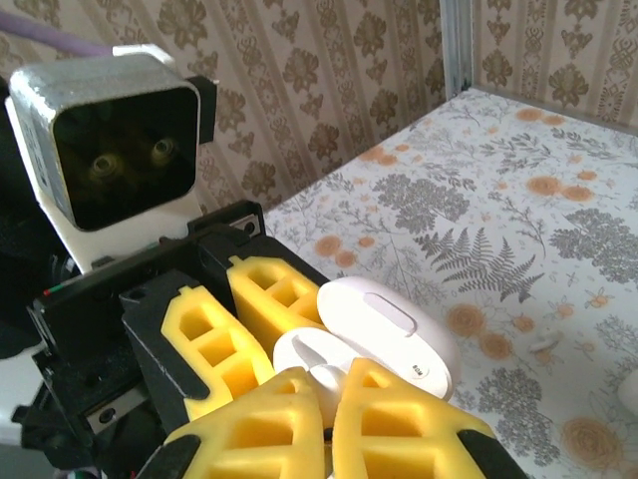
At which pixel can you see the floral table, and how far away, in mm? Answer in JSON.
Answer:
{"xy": [498, 220], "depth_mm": 506}

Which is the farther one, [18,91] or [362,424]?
[18,91]

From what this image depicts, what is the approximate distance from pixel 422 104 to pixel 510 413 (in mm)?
638

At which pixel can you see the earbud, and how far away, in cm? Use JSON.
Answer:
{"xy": [331, 379], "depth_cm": 8.3}

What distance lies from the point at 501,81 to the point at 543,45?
0.369 ft

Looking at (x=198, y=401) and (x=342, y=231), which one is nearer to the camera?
(x=198, y=401)

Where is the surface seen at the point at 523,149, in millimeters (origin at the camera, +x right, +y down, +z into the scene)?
(306, -136, 586)

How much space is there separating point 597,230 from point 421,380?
466mm

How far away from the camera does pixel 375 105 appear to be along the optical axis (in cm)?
75.2

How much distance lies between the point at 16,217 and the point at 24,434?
0.24m

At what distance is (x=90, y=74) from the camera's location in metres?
0.10

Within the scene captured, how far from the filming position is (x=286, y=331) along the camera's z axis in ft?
0.40

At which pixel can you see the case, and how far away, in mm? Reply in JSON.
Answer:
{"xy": [299, 349], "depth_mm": 109}

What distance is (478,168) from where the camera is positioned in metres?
0.59

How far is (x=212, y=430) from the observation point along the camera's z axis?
6.5 centimetres

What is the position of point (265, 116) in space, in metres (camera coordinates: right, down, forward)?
(-0.094, -0.206, 0.652)

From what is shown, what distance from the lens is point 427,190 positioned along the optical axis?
58.5 centimetres

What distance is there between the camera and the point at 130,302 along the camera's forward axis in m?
0.12

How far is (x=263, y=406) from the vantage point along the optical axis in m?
0.07

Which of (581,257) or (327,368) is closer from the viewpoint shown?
(327,368)
